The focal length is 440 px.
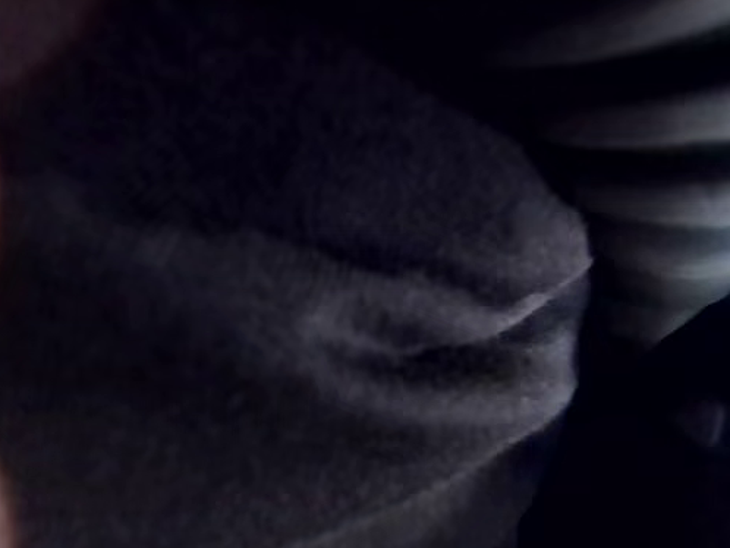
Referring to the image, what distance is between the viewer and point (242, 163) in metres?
0.065

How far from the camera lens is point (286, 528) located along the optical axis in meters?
0.062

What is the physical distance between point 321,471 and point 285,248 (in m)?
0.032

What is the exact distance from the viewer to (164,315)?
0.205 ft

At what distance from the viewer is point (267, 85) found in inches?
2.54

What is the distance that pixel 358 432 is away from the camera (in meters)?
0.064

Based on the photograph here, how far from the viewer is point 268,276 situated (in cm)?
6.4

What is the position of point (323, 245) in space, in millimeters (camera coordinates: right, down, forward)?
(-6, -4, 65)

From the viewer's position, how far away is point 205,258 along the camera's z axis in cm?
6.3

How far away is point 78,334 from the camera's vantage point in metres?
0.062

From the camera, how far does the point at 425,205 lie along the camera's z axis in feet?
0.211

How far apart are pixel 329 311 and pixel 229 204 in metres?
0.020

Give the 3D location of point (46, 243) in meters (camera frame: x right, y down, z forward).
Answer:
(-0.041, -0.004, 0.062)

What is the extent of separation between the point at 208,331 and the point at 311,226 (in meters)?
0.020

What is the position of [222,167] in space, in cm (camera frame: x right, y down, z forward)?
(-1.9, -1.4, 6.4)

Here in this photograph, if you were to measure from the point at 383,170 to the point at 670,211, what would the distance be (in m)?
0.042

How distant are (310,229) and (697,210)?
0.180 ft
